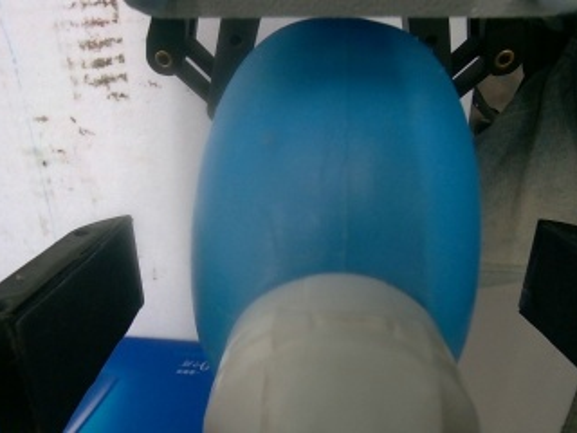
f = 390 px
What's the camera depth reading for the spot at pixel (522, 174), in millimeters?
Judging by eye, the spot at pixel (522, 174) is 402mm from the camera.
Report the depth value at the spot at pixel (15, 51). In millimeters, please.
The camera sees the spot at pixel (15, 51) at a depth of 256mm.
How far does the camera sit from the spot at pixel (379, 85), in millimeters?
Measured from the camera, the spot at pixel (379, 85) is 90mm away.
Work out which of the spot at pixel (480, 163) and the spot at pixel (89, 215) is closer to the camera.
In the depth comparison of the spot at pixel (480, 163) and the spot at pixel (89, 215), the closer one is the spot at pixel (89, 215).
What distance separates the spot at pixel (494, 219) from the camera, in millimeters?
Relative to the camera, the spot at pixel (494, 219) sits at a depth of 408mm.
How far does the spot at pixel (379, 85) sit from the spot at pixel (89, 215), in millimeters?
The spot at pixel (89, 215) and the spot at pixel (379, 85) sit about 266mm from each other.
